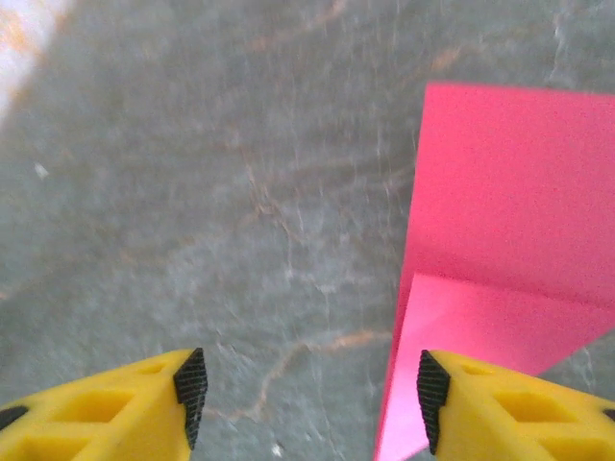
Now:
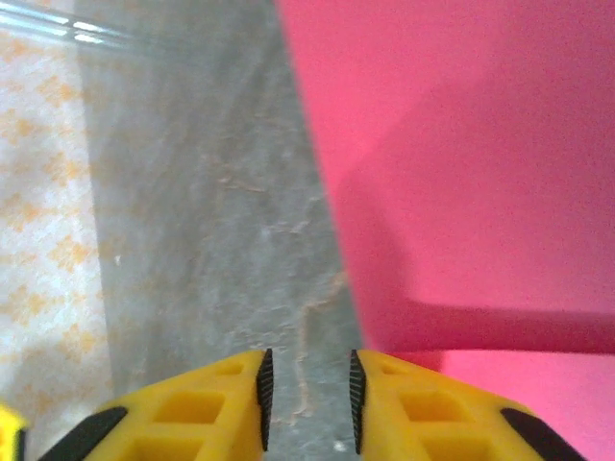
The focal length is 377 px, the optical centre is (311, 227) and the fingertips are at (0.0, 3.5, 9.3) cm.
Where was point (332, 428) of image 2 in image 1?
[276, 436]
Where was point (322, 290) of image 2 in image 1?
[323, 339]
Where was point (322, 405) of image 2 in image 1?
[276, 418]
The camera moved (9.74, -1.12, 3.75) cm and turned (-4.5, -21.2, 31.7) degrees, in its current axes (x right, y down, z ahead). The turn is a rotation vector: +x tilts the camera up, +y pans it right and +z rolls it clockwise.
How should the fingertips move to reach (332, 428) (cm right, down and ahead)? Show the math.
Match in image 1: (276, 436)
Lens distortion: small
Corrected for the turn = (276, 436) rotated by (4.5, 21.2, -31.7) degrees = (526, 364)
Disparity in x = 526 - 332 = 194 px
Pixels from centre = 526 - 311 = 215 px
Depth = (focal length * move right - pixels from centre * move ahead) / disparity = (377 * 9.74 - 215 * 3.75) / 194 = (3671.98 - 806.25) / 194 = 2865.73 / 194 = 14.8 cm
Right of the camera = (x - centre x) * depth / focal length = (332 - 311) * 14.8 / 377 = 0.8 cm
Down from the camera = (y - centre y) * depth / focal length = (428 - 227) * 14.8 / 377 = 7.9 cm
From the fingertips = (right, down, depth) - fingertips = (0.8, 7.9, 14.8) - (0.0, 3.5, 9.3) = (0.8, 4.4, 5.5) cm
Between the fingers? no
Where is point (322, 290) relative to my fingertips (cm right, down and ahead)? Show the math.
Match in image 1: (323, 339)
Lens distortion: small
Corrected for the turn = (323, 339) rotated by (4.5, 21.2, -31.7) degrees = (519, 254)
Disparity in x = 519 - 322 = 197 px
Pixels from centre = 519 - 311 = 208 px
Depth = (focal length * move right - pixels from centre * move ahead) / disparity = (377 * 9.74 - 208 * 3.75) / 197 = (3671.98 - 780) / 197 = 2891.98 / 197 = 14.7 cm
Right of the camera = (x - centre x) * depth / focal length = (322 - 311) * 14.7 / 377 = 0.4 cm
Down from the camera = (y - centre y) * depth / focal length = (290 - 227) * 14.7 / 377 = 2.5 cm
From the fingertips = (right, down, depth) - fingertips = (0.4, 2.5, 14.7) - (0.0, 3.5, 9.3) = (0.4, -1.0, 5.4) cm
Between the fingers? no
